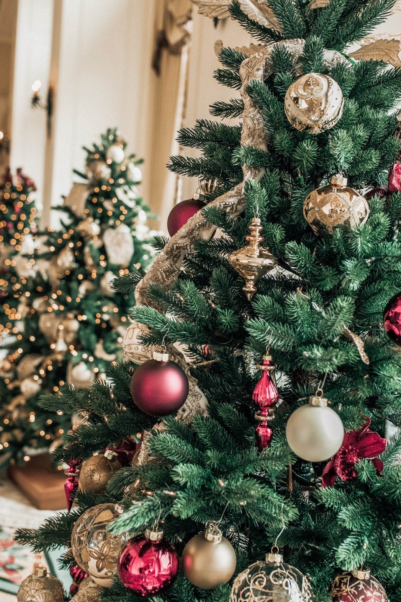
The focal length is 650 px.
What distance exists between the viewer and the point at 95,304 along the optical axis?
106 inches

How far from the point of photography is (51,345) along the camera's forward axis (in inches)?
106

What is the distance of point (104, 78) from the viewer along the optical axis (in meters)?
4.32

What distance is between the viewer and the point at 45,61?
587cm

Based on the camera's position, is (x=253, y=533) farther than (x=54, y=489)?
No

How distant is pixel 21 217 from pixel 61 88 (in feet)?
4.15

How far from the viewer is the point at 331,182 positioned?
878 millimetres

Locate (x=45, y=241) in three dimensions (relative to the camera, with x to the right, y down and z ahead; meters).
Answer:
(-0.68, -0.26, 2.83)

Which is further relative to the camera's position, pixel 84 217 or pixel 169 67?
pixel 169 67

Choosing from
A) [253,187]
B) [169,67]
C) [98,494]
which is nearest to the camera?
[253,187]

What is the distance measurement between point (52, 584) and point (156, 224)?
305cm

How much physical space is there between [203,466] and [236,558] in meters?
0.15

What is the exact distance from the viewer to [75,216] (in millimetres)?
2752

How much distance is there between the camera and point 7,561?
7.32 ft

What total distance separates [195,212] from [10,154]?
17.2ft

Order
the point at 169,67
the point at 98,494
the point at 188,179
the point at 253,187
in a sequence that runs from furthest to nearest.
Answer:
the point at 169,67
the point at 188,179
the point at 98,494
the point at 253,187

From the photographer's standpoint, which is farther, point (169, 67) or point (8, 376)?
point (169, 67)

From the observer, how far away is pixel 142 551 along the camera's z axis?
82 centimetres

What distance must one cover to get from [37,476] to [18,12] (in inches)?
181

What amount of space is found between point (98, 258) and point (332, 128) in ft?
6.03

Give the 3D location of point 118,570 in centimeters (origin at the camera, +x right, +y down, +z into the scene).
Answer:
(-11, 35, 84)

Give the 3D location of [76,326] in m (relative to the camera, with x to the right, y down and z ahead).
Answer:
(-0.51, 0.10, 2.65)

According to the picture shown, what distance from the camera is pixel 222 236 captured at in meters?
1.13
